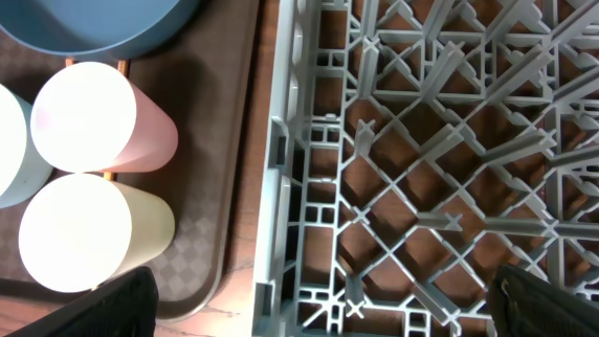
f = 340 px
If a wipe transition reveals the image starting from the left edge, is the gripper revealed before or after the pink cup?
after
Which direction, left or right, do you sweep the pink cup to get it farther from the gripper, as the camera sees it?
left
